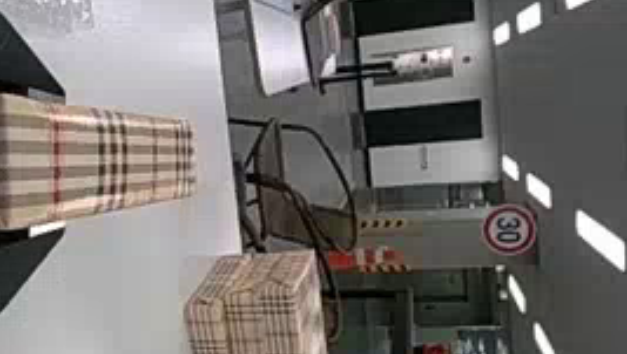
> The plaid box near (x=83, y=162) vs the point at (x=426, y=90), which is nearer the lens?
plaid box near (x=83, y=162)
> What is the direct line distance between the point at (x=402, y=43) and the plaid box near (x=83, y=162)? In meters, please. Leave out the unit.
8.42
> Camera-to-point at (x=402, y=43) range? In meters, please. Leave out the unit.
8.15
